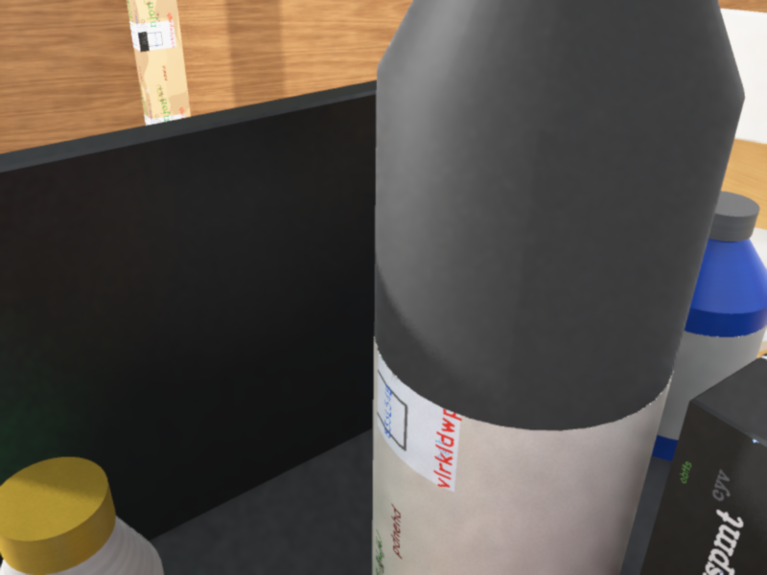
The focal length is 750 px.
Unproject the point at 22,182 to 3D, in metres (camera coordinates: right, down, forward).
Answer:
(-0.096, -0.028, 0.199)

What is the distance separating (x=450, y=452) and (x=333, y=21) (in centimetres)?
280.5

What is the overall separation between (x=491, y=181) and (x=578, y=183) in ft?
0.058

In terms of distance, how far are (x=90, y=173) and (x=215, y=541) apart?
205mm

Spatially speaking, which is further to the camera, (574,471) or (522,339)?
(574,471)

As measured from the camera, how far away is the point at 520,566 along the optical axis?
0.213 meters

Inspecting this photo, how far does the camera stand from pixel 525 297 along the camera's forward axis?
168mm

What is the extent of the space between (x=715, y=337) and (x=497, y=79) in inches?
10.01

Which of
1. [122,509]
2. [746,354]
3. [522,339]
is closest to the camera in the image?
[522,339]

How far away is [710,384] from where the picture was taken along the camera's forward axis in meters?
0.370

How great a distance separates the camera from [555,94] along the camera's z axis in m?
0.148

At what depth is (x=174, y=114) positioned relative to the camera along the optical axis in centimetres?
231.6

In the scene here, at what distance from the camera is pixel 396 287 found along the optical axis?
0.629ft

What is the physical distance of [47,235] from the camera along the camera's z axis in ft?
0.699

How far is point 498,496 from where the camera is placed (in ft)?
0.657

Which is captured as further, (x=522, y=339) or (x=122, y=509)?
(x=122, y=509)

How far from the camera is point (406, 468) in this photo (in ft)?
0.708

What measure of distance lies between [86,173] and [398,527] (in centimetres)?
13.9

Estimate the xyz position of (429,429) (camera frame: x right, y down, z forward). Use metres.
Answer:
(0.012, 0.038, 0.201)

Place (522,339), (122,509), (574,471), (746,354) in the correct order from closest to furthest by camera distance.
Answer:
1. (522,339)
2. (574,471)
3. (122,509)
4. (746,354)

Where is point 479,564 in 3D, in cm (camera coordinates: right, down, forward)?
(2.8, 8.0, 21.5)

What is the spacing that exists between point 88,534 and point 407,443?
8.8cm
